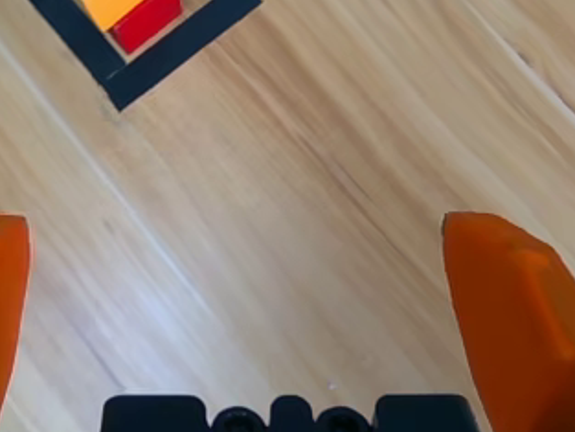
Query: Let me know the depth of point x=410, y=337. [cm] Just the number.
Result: 38.2
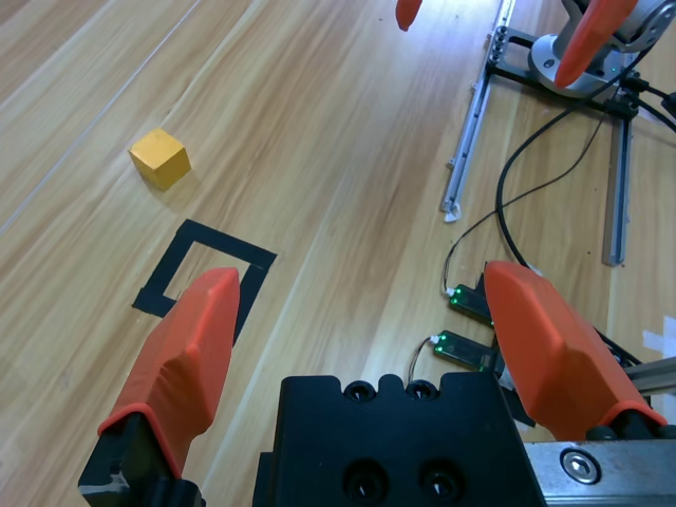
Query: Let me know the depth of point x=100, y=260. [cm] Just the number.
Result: 39.9
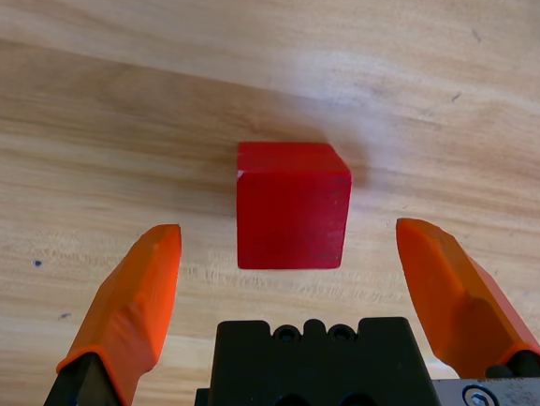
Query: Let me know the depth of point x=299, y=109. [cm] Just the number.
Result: 15.6
